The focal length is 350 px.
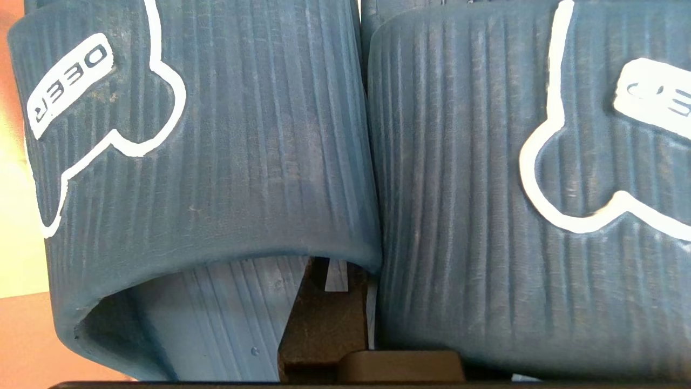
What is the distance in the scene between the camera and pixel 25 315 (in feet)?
1.135

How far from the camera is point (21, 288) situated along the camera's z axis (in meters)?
0.339
